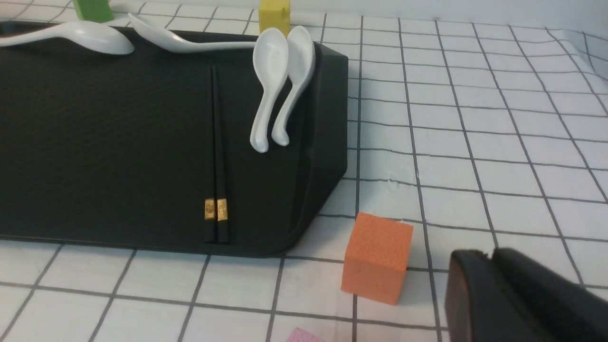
> Grasp planning: width of the orange cube? Answer in centimetres. Roughly is fine. Digits only.
3
> The orange cube: how long? Answer in centimetres. Roughly is fine. Digits only.
5
